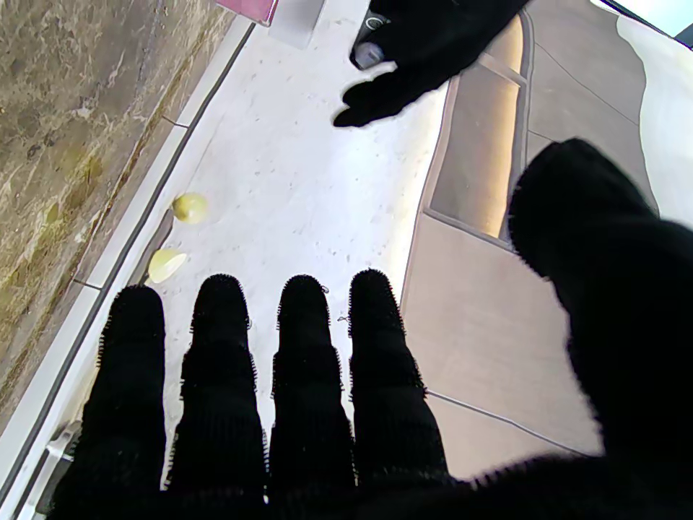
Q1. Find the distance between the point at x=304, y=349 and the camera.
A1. 10.9 cm

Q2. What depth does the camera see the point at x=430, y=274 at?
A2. 55.7 cm

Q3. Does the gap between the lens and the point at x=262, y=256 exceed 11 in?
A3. yep

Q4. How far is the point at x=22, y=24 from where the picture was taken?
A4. 18.6 cm

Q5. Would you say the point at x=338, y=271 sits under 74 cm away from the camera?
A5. yep

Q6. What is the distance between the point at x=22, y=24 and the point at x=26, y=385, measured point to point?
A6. 34.0 cm

